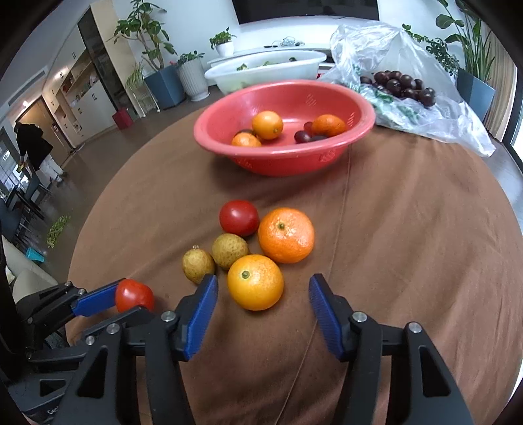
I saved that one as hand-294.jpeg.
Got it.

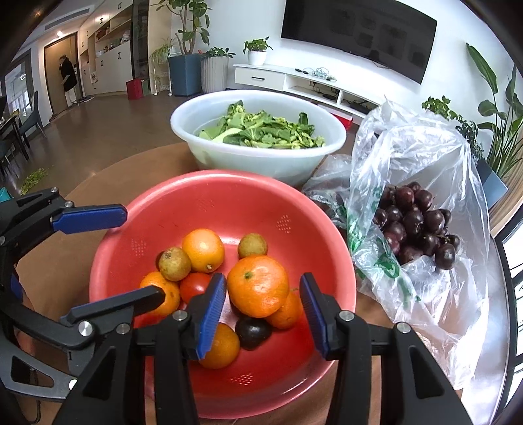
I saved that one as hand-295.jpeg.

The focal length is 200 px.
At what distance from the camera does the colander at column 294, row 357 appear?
~10.9 cm
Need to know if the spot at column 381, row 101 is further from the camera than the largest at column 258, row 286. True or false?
True
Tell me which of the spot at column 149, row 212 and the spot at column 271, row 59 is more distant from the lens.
The spot at column 271, row 59
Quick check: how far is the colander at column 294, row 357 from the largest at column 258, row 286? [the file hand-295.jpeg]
~5.8 cm
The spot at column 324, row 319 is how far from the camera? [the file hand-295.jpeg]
~7.5 cm
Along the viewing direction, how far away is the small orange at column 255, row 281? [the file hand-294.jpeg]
~11.1 cm
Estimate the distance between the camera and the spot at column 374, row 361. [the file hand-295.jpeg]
~13.7 cm
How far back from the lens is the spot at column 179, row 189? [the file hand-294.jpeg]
~22.4 cm
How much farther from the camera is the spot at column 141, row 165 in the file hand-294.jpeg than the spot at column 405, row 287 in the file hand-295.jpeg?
15.0 cm
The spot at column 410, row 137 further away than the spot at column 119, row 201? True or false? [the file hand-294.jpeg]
False
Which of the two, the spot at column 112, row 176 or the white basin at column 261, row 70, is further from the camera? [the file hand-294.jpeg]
The spot at column 112, row 176
